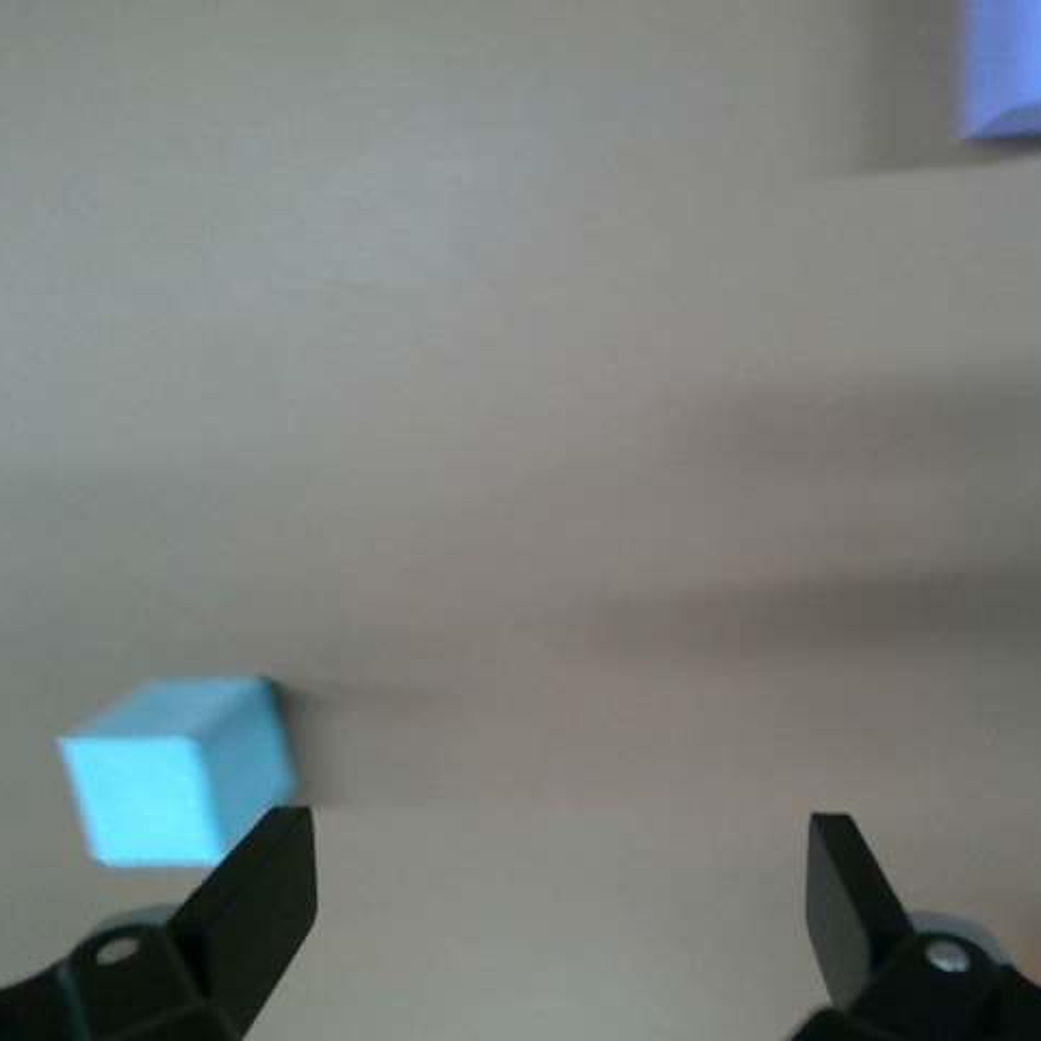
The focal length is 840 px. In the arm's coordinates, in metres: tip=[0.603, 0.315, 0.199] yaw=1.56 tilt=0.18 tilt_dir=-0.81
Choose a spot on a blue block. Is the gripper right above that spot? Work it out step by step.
Blue block: pixel (181, 764)
Where the gripper would land: (654, 549)
Gap right in the picture ≈ -0.189 m
Gap up in the picture ≈ -0.078 m
Picture right, in the arm's axes = (cos(yaw), sin(yaw)) = (cos(1.56), sin(1.56)) = (0.011, 1.000)
Picture up, in the arm's axes = (-sin(yaw), cos(yaw)) = (-1.000, 0.011)
Move = gap right × picture right + gap up × picture up = -0.189 × (0.011, 1.000) + (-0.078) × (-1.000, 0.011) = (0.076, -0.190) m
Goal = tip + move = (0.603, 0.315) + (0.076, -0.190) = (0.679, 0.125) m
Distance to move = √(0.076² + (-0.190)²) = 0.205 m
Lined up (within 0.02 m)? 0.205 ≥ 0.02, so no
